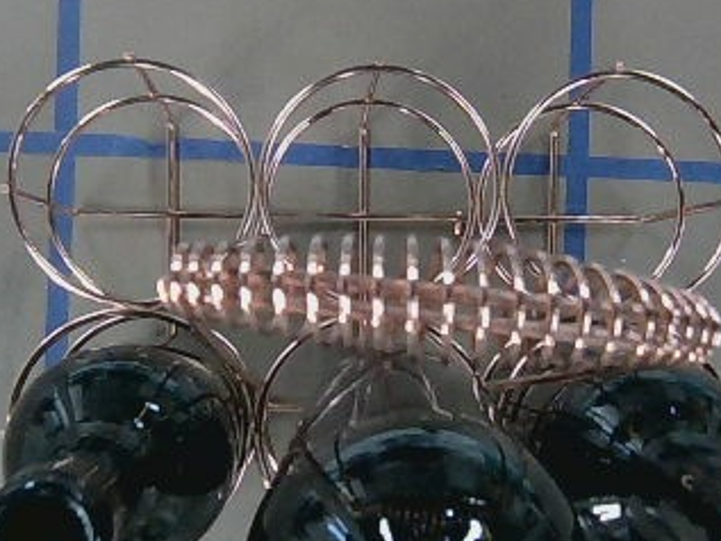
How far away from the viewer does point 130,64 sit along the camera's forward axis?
1.528 ft

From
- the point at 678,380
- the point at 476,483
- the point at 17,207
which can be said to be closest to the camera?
the point at 476,483

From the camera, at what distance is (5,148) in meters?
0.482

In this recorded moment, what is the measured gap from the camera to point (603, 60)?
49.5 cm

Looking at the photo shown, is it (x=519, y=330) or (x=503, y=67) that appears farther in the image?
(x=503, y=67)

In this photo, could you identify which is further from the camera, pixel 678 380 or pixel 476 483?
pixel 678 380

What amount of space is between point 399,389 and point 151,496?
90 millimetres

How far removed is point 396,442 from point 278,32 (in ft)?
1.065

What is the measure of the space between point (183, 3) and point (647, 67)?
21.6 centimetres

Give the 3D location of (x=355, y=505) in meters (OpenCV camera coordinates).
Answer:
(-0.001, 0.043, 0.191)

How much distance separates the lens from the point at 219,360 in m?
0.370

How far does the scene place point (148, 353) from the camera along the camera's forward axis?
12.79 inches

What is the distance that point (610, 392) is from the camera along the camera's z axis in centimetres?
33.1

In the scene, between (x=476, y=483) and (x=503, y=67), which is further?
(x=503, y=67)

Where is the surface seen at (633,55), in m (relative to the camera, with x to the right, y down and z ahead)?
(0.127, -0.100, 0.495)

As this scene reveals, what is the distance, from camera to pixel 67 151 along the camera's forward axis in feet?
1.586

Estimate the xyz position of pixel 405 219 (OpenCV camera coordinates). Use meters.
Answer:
(0.021, -0.023, 0.485)

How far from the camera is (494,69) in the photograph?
49.2 centimetres

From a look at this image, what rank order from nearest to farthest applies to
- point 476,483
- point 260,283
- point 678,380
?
1. point 260,283
2. point 476,483
3. point 678,380

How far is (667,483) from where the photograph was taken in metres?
0.284

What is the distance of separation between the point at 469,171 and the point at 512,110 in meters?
0.039

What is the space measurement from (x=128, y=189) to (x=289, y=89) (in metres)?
0.087

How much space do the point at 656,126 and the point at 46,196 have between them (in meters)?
0.283
